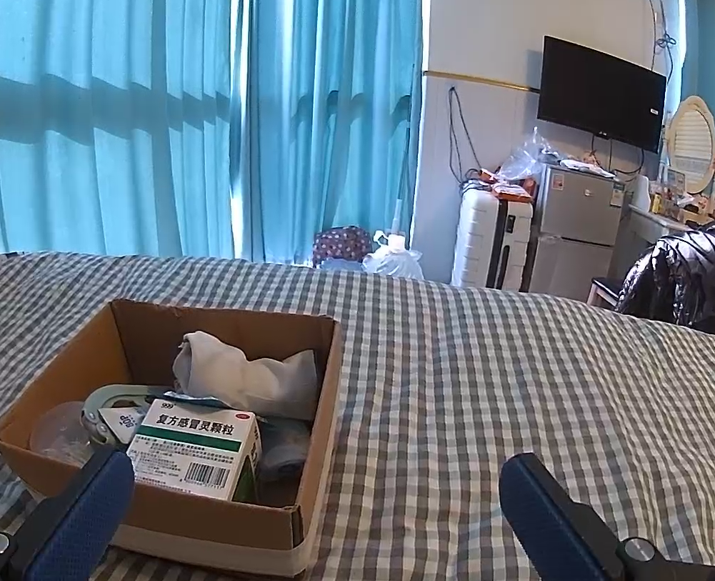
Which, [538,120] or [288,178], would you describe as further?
[288,178]

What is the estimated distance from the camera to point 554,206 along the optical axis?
5.632ft

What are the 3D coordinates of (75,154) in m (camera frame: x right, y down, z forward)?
(-0.736, -0.379, 0.959)

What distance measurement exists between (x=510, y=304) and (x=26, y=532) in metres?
0.59

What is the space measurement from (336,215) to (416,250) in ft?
1.57

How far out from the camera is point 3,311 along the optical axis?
1.622 ft

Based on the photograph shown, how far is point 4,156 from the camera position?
714mm

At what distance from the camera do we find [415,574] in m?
0.26

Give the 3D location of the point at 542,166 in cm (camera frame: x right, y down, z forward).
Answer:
(80.4, -54.4, 174.1)

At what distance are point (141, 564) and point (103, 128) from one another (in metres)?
1.19

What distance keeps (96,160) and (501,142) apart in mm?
1759

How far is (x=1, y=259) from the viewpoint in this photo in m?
0.65

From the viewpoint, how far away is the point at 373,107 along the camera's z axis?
2.12 metres

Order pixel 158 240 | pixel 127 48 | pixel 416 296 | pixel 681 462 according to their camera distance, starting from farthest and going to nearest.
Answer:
pixel 158 240 > pixel 127 48 > pixel 416 296 > pixel 681 462

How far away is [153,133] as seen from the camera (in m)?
1.30

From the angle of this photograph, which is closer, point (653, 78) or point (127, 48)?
point (127, 48)

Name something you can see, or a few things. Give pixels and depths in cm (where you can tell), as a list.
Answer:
- chair [601, 291]: 145.5 cm
- pale green tape dispenser [116, 406]: 27.3 cm
- rolled pale cloth [248, 371]: 33.6 cm
- clear round container [58, 428]
- checked bedspread [533, 389]: 43.3 cm
- open cardboard box [62, 389]: 28.6 cm

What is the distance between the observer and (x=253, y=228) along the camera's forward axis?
7.659ft
